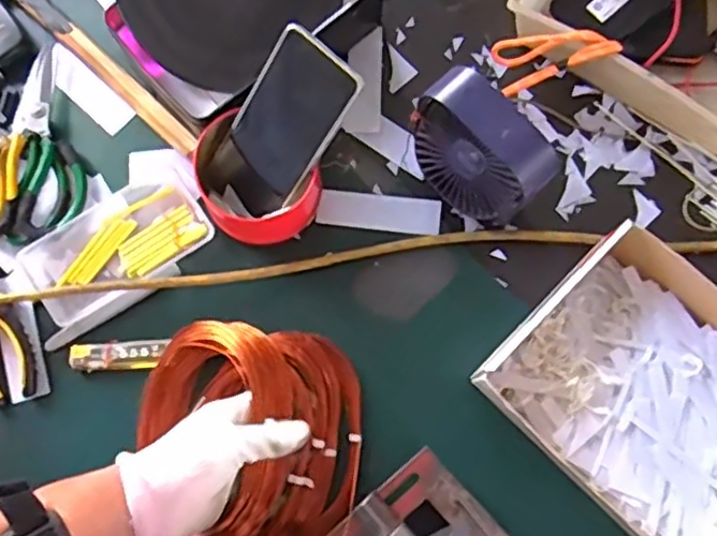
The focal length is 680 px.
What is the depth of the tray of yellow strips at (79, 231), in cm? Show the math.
Edge pixels: (35, 288), (192, 196)
Physical size ≈ 16.0 cm
Size in pixels = √((192 - 35)² + (288 - 196)²) = 182 px
Distance = focal length × physical size / size in pixels = 680 × 16.0 / 182 = 59.8 cm
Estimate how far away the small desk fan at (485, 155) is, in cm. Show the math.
Edge pixels: (421, 94), (529, 202)
Physical size ≈ 12.7 cm
Size in pixels = √((529 - 421)² + (202 - 94)²) = 153 px
Distance = focal length × physical size / size in pixels = 680 × 12.7 / 153 = 56.4 cm
